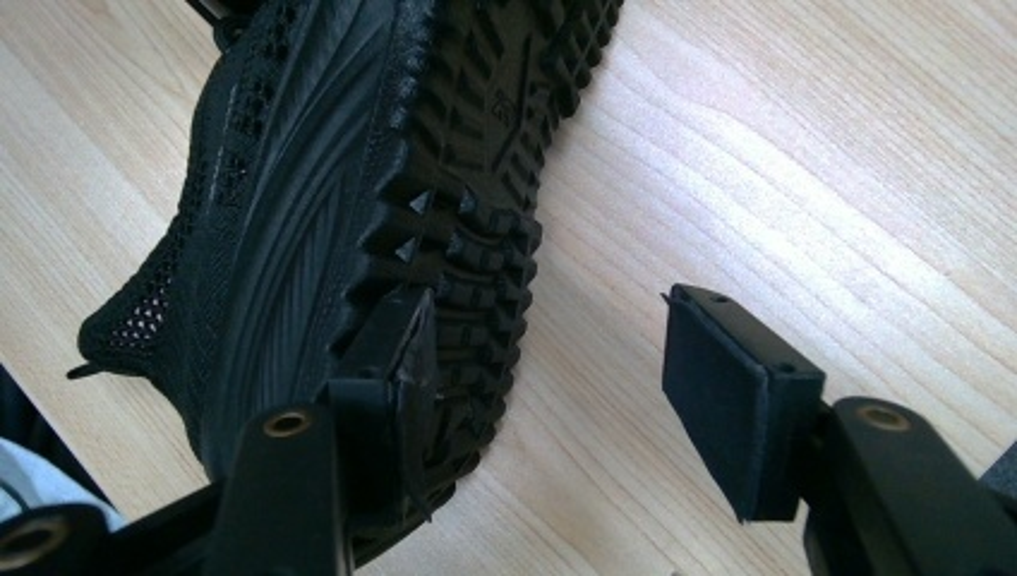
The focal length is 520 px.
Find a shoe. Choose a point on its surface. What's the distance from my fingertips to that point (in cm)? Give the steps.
Where the fingertips would meet: at (548, 318), depth ≈ 11.2 cm
Shoe: at (382, 104), depth ≈ 9.6 cm
Forward = object depth - fingertip depth = 9.6 - 11.2 = -1.6 cm
Right of the fingertips ≈ -3.2 cm
Down from the fingertips ≈ -4.0 cm
Total distance = √(forward² + right² + down²) = √((-1.6)² + (-3.2)² + (-4.0)²) = 5.4 cm
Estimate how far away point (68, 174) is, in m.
0.201
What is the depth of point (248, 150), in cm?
10.9
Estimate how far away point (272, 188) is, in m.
0.101
